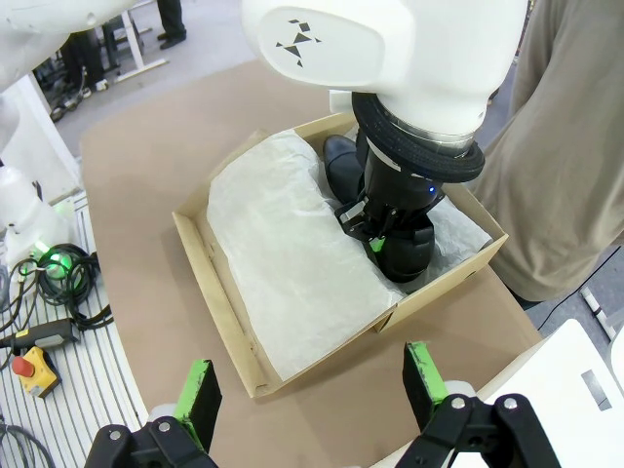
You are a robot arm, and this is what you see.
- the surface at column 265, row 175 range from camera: 21 inches
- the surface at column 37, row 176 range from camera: 59 inches
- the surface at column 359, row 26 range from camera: 6 inches
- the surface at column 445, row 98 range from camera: 8 inches
